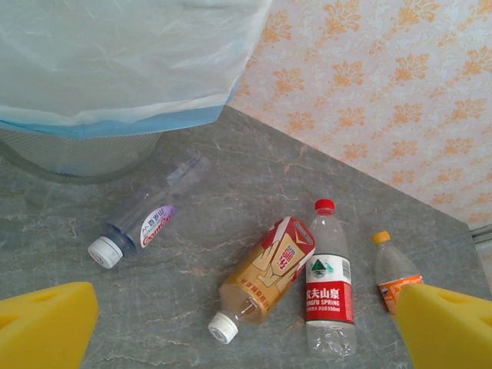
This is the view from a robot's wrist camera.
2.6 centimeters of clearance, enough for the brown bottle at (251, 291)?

no

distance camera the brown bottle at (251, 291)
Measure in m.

0.340

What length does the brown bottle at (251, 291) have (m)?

0.182

